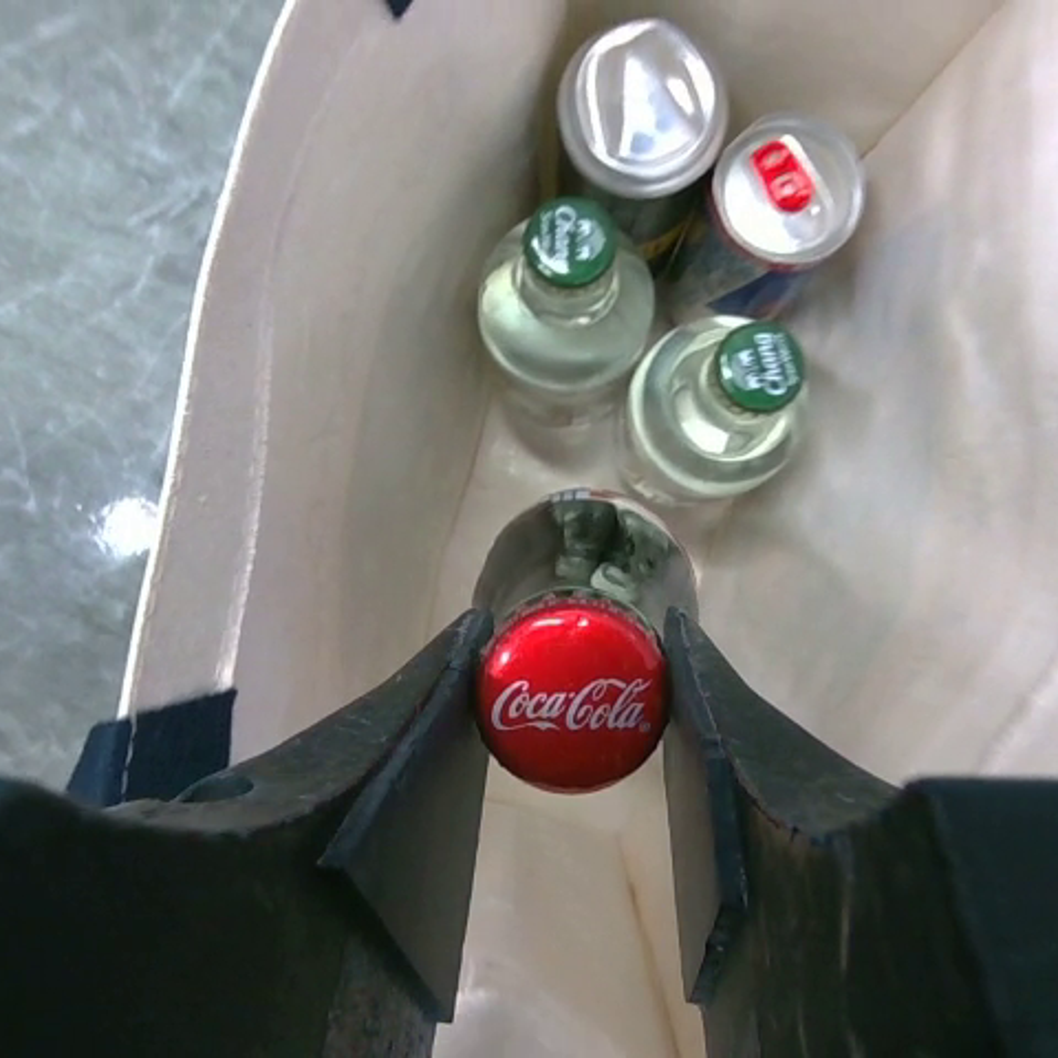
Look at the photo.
[INFO] distance from camera to the green cap at column 569, row 241 (cm): 25.0
[INFO] the green cap at column 569, row 241_width (cm): 2.7
[INFO] nearest pick (the red cap at column 587, row 693, the silver-topped can at column 642, row 100): red cap
